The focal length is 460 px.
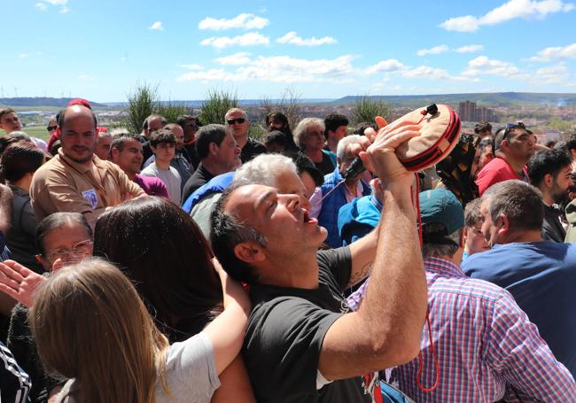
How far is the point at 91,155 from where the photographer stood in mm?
3562

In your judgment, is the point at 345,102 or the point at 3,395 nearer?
the point at 3,395

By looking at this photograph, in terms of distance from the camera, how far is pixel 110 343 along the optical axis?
1141 mm

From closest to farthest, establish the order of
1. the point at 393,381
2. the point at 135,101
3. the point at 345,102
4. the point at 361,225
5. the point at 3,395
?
the point at 3,395 → the point at 393,381 → the point at 361,225 → the point at 135,101 → the point at 345,102

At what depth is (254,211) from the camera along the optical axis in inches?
59.1

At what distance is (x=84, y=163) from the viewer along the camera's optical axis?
11.5 feet

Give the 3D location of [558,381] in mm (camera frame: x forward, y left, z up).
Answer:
(1644, -975, -648)

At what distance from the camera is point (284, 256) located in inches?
57.6

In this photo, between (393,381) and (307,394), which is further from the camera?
(393,381)

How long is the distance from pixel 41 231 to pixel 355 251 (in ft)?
6.22

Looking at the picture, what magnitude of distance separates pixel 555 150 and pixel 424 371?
10.3 feet

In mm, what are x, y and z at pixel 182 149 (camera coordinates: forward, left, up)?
(7082, 1644, 812)

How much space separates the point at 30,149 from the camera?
148 inches

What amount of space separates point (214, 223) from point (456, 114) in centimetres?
86

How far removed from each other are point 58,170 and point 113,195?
17.8 inches

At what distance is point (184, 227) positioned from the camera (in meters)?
1.48

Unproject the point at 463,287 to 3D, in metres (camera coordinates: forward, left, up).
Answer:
(1.75, -0.67, -0.33)

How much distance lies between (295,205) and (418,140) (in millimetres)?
528

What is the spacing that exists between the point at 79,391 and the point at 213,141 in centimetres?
302

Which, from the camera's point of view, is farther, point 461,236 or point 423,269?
point 461,236

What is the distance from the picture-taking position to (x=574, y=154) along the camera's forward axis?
630cm

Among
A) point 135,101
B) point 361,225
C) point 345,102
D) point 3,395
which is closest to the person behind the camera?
point 3,395

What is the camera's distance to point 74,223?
8.97 ft
